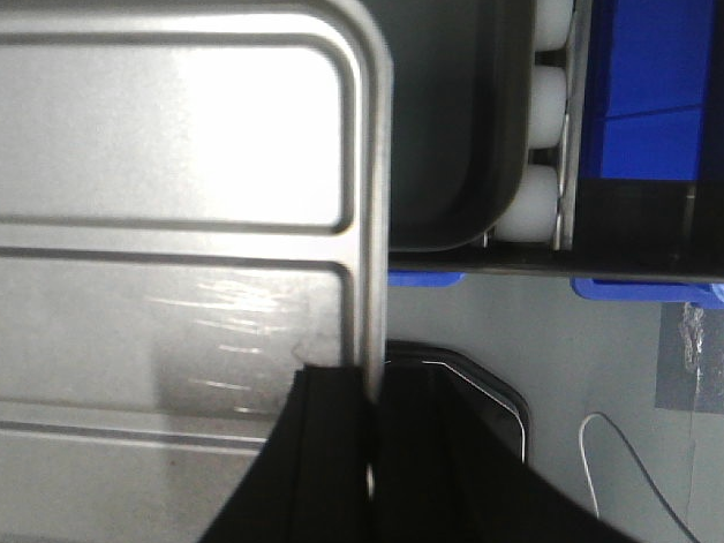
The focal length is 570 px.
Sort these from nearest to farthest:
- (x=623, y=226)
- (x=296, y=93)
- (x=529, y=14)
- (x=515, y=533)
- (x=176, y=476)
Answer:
(x=515, y=533), (x=296, y=93), (x=176, y=476), (x=529, y=14), (x=623, y=226)

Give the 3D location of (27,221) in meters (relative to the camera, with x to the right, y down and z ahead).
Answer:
(-0.081, -0.012, 0.138)

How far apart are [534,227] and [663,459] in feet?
3.036

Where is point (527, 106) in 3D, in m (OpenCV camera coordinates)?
(0.065, -0.065, 0.223)

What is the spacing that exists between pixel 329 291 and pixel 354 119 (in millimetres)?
38

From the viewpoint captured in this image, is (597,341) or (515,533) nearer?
(515,533)

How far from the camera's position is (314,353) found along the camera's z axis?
13.3 cm

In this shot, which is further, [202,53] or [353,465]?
[202,53]

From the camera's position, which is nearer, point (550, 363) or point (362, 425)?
point (362, 425)

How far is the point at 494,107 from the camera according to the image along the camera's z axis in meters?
0.242

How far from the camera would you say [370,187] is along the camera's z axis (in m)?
0.119

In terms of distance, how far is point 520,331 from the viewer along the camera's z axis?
0.996 m

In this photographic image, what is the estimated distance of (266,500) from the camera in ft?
0.244

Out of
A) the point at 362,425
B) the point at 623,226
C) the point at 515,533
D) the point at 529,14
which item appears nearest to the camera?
the point at 515,533

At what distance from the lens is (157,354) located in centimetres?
14.1

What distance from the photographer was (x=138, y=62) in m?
0.123

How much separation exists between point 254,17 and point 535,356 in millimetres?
968

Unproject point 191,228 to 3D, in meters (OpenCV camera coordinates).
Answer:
(-0.040, -0.010, 0.134)

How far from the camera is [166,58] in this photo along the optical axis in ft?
0.393

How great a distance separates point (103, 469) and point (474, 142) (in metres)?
0.187

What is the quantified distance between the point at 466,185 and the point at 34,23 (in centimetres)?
17.6

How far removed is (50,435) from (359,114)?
0.376ft

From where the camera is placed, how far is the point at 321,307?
0.130 meters
